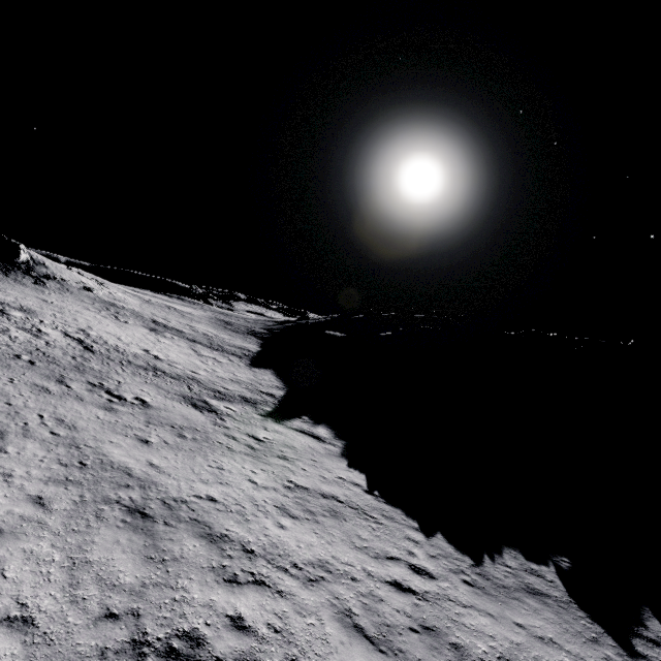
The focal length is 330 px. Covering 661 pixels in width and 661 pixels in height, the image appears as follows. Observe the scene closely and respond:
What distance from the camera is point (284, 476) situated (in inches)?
504

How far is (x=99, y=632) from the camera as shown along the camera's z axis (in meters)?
5.64

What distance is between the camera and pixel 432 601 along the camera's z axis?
26.8 ft

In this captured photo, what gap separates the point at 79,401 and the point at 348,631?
13.3 m

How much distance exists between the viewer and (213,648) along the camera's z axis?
5.86 meters

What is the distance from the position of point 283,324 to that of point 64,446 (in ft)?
199

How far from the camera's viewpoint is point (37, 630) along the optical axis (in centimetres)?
544

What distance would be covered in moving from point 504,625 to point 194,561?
7.52 m

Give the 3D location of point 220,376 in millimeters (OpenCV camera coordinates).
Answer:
(-8419, 3518, 25297)

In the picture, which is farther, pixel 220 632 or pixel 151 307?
pixel 151 307

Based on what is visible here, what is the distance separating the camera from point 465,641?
724 cm

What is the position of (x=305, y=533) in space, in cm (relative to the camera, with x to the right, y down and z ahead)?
(-74, 594, 967)

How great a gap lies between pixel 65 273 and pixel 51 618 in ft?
160

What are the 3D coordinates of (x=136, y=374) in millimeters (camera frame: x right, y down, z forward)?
(-11343, 2571, 19359)

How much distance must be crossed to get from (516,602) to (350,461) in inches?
319

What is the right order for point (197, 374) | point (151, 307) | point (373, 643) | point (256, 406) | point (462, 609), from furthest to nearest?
point (151, 307)
point (197, 374)
point (256, 406)
point (462, 609)
point (373, 643)

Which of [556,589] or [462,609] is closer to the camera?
[462,609]

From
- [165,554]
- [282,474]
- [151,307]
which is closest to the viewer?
[165,554]

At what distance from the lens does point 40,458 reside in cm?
959

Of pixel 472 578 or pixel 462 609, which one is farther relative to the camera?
pixel 472 578

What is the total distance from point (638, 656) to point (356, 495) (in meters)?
8.04

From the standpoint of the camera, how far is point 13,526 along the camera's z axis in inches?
282

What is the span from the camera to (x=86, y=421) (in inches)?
488
